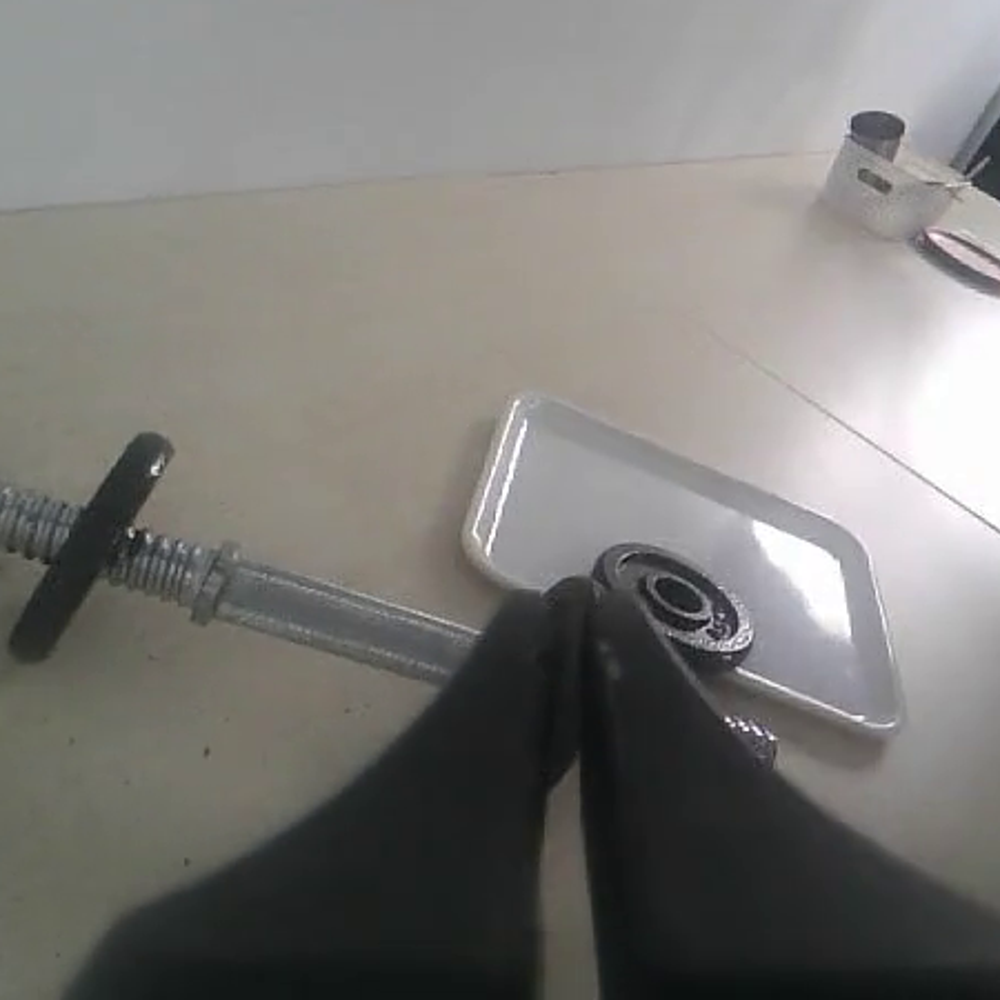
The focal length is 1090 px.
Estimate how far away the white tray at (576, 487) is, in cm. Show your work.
Physical size ~ 25.7 cm
Opposite edges: (484, 473), (888, 641)
Size in the image = sqrt((888 - 484)**2 + (641 - 473)**2) = 438 px
Depth = focal length * physical size / size in the image = 1090 * 25.7 / 438 = 64.0 cm
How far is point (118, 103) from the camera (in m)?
0.661
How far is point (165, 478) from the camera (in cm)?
52.2
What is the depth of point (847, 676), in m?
0.603
